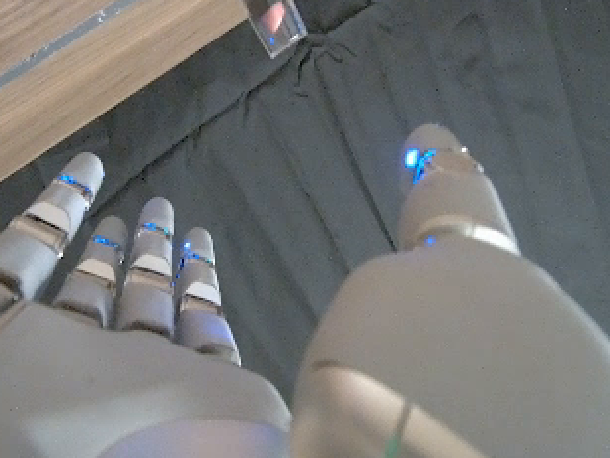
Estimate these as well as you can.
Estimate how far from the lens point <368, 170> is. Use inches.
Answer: About 28.8 in.
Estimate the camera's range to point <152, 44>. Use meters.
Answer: About 0.355 m.
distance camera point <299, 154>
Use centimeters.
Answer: About 67.3 cm.
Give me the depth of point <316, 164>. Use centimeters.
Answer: About 69.0 cm.
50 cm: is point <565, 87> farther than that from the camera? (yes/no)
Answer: Yes.
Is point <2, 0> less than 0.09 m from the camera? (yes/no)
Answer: No.
